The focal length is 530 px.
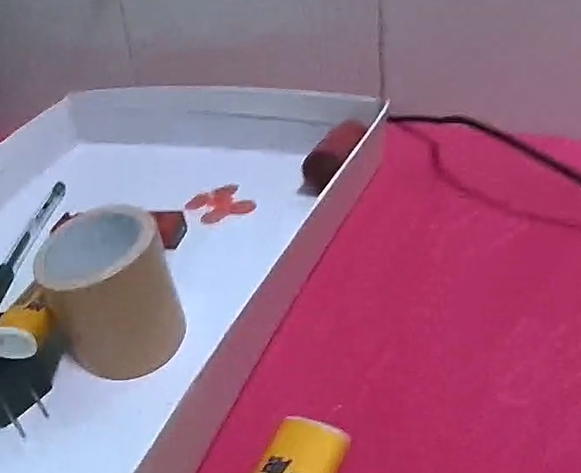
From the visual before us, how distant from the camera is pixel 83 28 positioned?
392 millimetres

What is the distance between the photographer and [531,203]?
10.08 inches

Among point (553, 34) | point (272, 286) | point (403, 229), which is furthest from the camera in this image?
point (553, 34)

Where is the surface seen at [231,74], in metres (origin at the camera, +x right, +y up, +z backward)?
(-0.047, 0.120, -0.380)

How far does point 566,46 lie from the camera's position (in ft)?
0.948

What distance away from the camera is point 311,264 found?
22.6cm

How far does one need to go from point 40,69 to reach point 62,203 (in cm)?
18.2

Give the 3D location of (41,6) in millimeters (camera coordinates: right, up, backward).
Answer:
(-218, 203, -389)

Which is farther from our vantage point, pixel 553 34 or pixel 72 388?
pixel 553 34

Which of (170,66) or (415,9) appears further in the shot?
(170,66)

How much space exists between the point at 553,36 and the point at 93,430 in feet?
1.062

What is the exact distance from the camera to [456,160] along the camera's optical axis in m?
0.301

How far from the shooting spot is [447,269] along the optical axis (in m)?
0.221

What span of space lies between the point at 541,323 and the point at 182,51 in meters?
0.316

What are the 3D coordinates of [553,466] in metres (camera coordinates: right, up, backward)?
(0.079, -0.069, -0.136)

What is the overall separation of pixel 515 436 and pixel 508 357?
0.034 m

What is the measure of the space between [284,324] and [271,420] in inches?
1.81

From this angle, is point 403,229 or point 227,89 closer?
point 403,229

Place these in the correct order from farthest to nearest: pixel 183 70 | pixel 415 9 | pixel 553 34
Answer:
pixel 183 70, pixel 415 9, pixel 553 34

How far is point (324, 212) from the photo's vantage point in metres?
0.219

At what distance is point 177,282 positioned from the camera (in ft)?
0.781

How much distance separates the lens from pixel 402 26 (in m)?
0.322

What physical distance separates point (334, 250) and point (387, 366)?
74 millimetres
